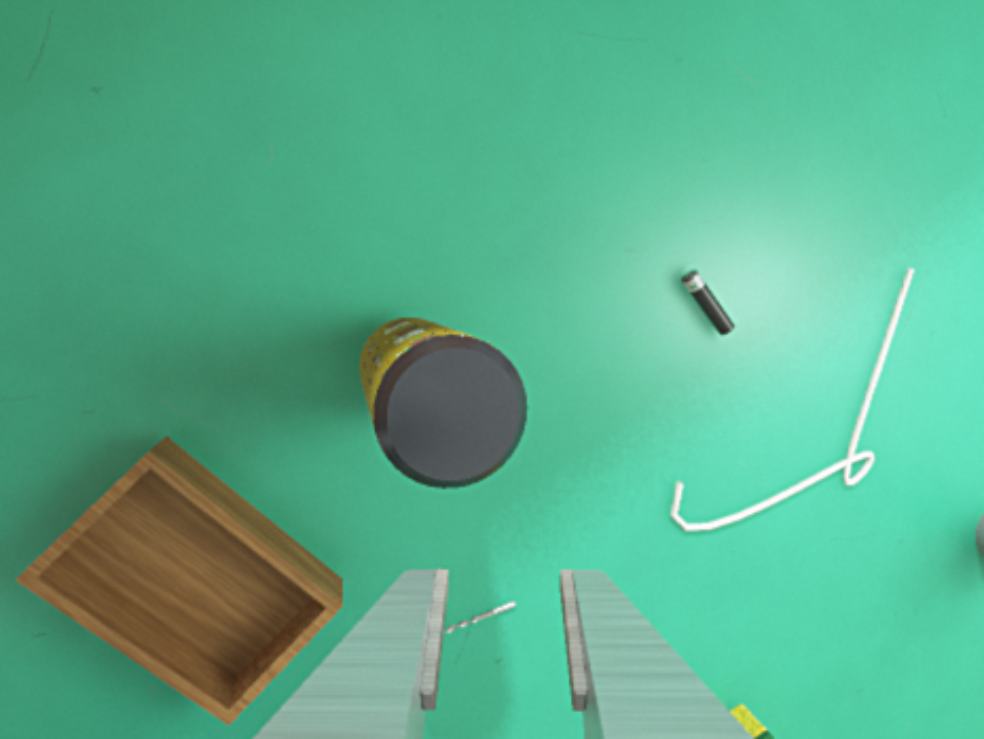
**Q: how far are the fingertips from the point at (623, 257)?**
It measures 26.2 centimetres.

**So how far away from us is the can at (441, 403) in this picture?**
20.2 centimetres from the camera.

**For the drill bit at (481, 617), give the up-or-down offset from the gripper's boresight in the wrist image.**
Moving 19.4 centimetres down aligns it.

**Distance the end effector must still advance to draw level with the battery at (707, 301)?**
About 24.7 centimetres, forward only.

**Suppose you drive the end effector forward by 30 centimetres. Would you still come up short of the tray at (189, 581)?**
No

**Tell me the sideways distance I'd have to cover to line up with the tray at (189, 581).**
Looks like 16.0 centimetres to the left.

